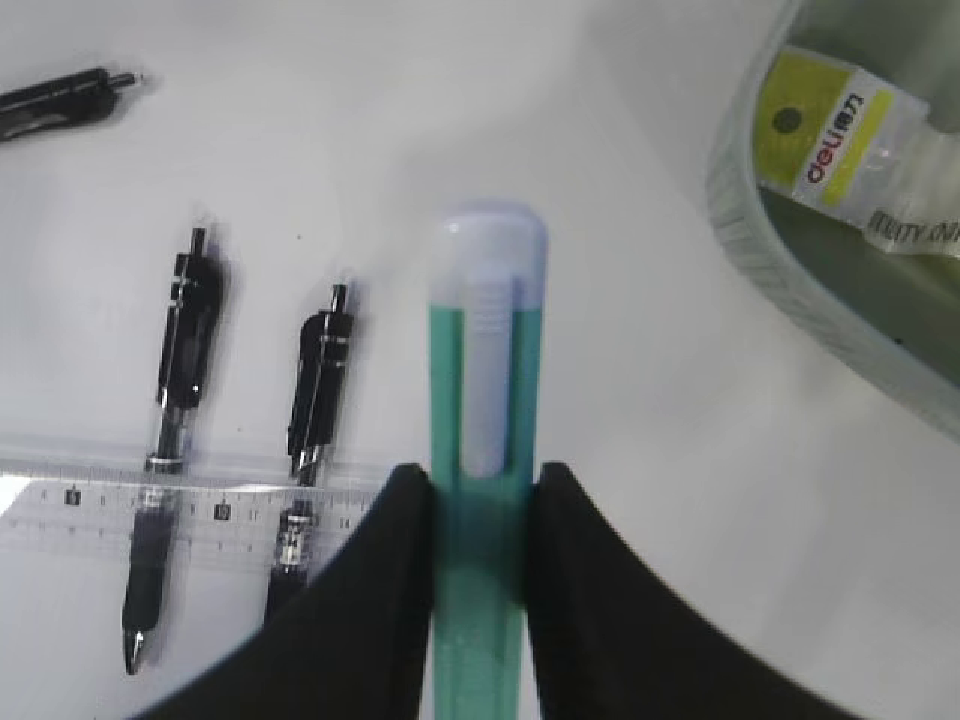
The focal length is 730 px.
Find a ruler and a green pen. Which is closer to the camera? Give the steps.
Ruler: at (57, 509), depth ≈ 24.8 cm
Green pen: at (491, 243), depth ≈ 9.4 cm
Depths: 9.4 < 24.8
Closer to the camera: green pen
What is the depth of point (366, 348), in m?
0.244
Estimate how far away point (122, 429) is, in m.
0.252
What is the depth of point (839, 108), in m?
0.207
